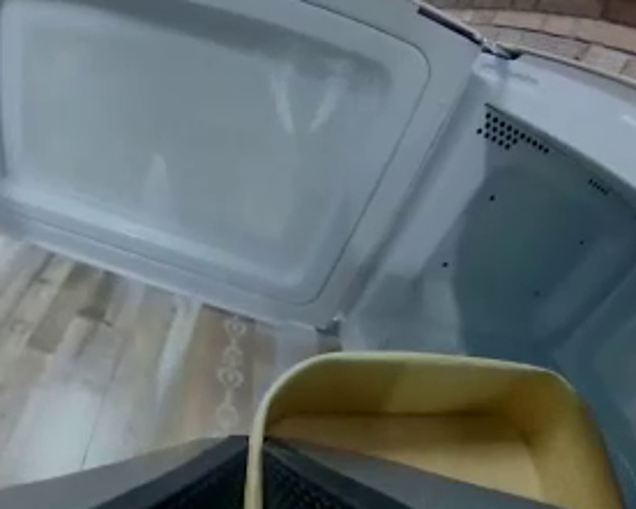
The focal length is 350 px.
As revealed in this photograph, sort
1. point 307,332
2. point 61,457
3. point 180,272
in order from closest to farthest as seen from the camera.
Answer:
point 180,272
point 307,332
point 61,457

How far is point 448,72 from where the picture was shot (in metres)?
0.193

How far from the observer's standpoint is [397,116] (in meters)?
0.209

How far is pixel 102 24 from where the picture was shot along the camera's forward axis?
16.3 cm

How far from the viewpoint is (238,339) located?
0.298 metres

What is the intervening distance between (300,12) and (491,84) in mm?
122

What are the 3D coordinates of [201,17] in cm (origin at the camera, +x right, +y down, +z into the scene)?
(-6.2, -13.5, 16.9)

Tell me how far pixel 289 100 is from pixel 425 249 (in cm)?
15.3

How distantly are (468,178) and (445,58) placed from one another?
3.33 inches

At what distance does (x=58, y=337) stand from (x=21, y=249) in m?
0.462

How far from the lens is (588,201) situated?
0.870ft

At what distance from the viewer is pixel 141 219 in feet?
0.800

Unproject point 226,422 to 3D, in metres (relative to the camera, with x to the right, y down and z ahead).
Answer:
(-0.066, 0.126, 0.236)

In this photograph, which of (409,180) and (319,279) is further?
(319,279)

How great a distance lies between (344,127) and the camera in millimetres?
213

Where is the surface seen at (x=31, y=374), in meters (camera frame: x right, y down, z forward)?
(-0.818, 0.347, 0.772)

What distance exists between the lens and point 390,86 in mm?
197

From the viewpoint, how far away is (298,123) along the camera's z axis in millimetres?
210

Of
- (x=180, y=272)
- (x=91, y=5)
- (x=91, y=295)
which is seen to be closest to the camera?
(x=91, y=5)

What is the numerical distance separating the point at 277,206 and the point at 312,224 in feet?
0.095

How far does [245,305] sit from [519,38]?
1.007 meters

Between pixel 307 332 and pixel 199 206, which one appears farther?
pixel 307 332

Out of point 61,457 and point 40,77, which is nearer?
point 40,77
